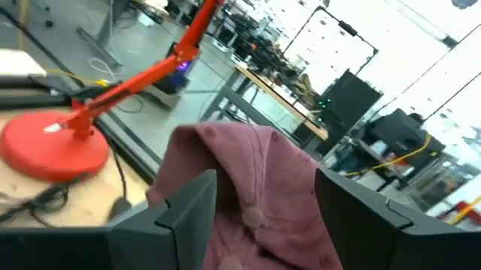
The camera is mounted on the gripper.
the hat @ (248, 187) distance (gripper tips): 2.9 inches
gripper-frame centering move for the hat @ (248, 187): left: 0.2 inches / down: 1.7 inches
